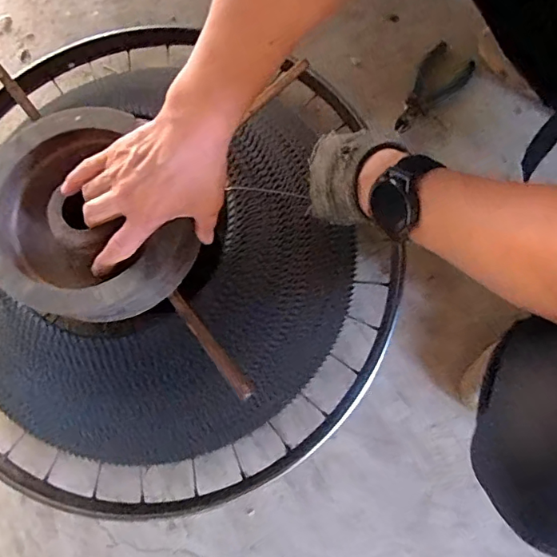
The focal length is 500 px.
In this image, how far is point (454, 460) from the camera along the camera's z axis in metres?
0.631

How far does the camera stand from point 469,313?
65.9cm

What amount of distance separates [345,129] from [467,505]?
50.5 cm

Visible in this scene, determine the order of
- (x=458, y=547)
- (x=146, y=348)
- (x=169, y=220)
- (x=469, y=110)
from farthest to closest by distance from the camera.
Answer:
1. (x=469, y=110)
2. (x=458, y=547)
3. (x=146, y=348)
4. (x=169, y=220)

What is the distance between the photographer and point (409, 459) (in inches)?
25.29

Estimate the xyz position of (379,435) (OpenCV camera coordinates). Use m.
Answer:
(0.132, 0.202, 0.652)

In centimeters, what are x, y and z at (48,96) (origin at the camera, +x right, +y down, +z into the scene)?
(-34.3, -27.3, 75.2)

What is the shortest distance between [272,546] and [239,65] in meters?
0.563

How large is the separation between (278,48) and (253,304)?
26.6 cm

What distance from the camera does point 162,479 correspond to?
65.7 centimetres

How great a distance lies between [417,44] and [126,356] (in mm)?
619

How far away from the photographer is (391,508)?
2.081ft

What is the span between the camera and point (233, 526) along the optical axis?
25.44 inches

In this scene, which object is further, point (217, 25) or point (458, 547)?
point (458, 547)

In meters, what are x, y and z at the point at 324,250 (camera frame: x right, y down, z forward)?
(0.055, -0.033, 0.580)

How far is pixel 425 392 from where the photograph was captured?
0.649 m

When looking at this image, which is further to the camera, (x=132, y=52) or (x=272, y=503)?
(x=132, y=52)

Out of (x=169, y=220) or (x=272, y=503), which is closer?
(x=169, y=220)

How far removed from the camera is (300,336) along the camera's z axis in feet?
1.861

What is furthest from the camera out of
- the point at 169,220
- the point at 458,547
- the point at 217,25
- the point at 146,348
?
the point at 458,547

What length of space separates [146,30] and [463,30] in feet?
1.536

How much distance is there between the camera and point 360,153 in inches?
16.74

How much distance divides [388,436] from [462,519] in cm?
12.7
